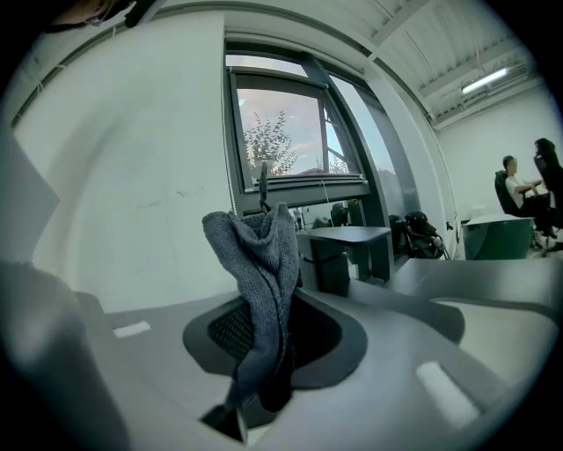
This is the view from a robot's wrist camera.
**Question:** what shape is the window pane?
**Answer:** roughly rectangular

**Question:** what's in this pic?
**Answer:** A dark grey piece of knit fabric, probably a sock, is hanging up in front of the camera in a white room with a window.

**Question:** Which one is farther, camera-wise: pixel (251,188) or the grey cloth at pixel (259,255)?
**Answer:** pixel (251,188)

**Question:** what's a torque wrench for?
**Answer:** It tightens a bolt or nut to a set torque so it's neither too loose nor too tight.

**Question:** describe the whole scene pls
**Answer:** It's a fisheye view of a white-walled room, with a dark grey knit item hanging upright in the middle and pale gripper parts around the lower edge. Behind it are a dark-framed window showing a tree and cloudy sky, and some desks. On the right, someone in a light top is sitting on a dark chair under a ceiling light.

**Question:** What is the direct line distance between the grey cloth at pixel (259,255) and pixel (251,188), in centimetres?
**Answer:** 43.4

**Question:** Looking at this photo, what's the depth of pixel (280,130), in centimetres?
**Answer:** 61.8

